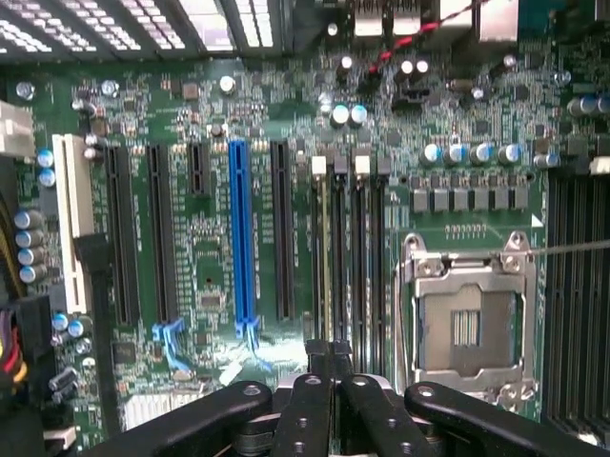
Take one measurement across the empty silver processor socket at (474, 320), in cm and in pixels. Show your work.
Physical size ≈ 7.2 cm
Edge pixels: (404, 322), (535, 320)
Size in pixels = √((535 - 404)² + (322 - 320)²) = 131 px
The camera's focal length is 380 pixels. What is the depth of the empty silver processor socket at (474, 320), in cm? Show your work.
Distance = focal length · physical size / size in pixels = 380 · 7.2 / 131 = 20.9 cm
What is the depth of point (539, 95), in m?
0.193
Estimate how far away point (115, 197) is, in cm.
18.9
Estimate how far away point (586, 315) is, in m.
0.201
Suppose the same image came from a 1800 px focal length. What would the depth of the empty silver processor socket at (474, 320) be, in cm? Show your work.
Distance = focal length · physical size / size in pixels = 1800 · 7.2 / 131 = 98.9 cm
